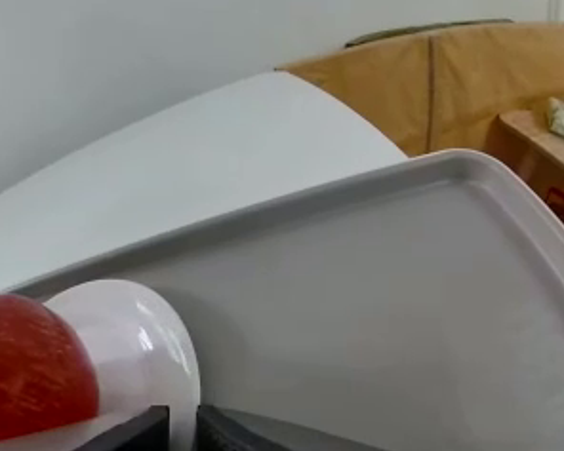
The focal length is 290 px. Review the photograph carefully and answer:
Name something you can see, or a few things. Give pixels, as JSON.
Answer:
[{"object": "plate", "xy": [141, 343]}, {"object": "apple", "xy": [6, 372]}]

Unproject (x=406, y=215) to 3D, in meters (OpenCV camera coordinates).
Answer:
(0.071, -0.006, 0.171)

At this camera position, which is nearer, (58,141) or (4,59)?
(4,59)

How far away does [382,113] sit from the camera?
26.14 inches

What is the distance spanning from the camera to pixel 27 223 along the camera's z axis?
0.285 meters

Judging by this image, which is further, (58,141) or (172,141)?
(58,141)

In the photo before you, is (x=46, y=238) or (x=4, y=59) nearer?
(x=46, y=238)

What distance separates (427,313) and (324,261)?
5.6 centimetres

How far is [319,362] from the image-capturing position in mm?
121

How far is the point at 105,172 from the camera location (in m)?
0.326

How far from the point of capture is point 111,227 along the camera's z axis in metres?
0.239

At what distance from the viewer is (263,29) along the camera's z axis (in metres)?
0.530

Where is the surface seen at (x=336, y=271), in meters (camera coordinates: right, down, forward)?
(0.028, 0.023, 0.153)

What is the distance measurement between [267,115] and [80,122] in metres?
0.423

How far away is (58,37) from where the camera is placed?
0.379 m

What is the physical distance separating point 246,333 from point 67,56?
0.590 m

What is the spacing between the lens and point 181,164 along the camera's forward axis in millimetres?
293

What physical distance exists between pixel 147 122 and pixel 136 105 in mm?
151
